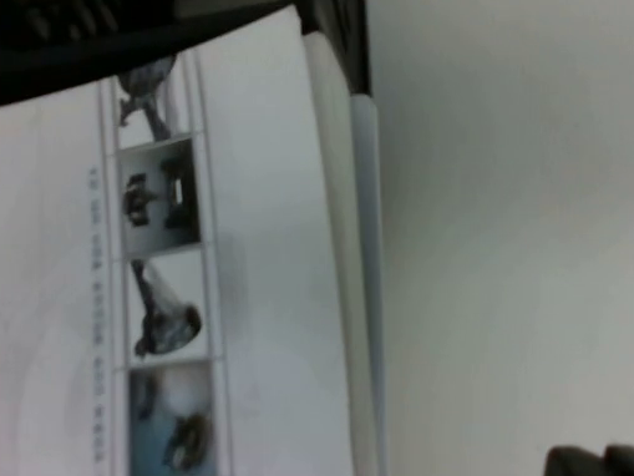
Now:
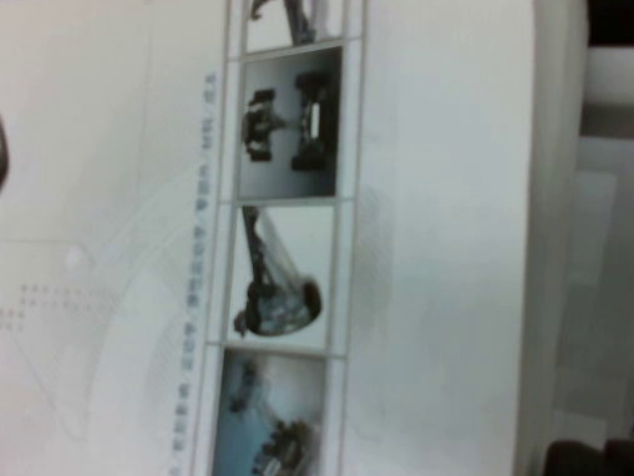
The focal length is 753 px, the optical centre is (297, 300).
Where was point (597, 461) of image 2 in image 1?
on the gripper
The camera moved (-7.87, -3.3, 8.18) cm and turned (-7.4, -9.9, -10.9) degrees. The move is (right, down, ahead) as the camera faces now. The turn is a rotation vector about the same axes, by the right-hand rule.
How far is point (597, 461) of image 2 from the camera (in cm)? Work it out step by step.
Same point in image 1: it moves with the camera, so can't triangulate
Depth by eye: about 10.7 cm
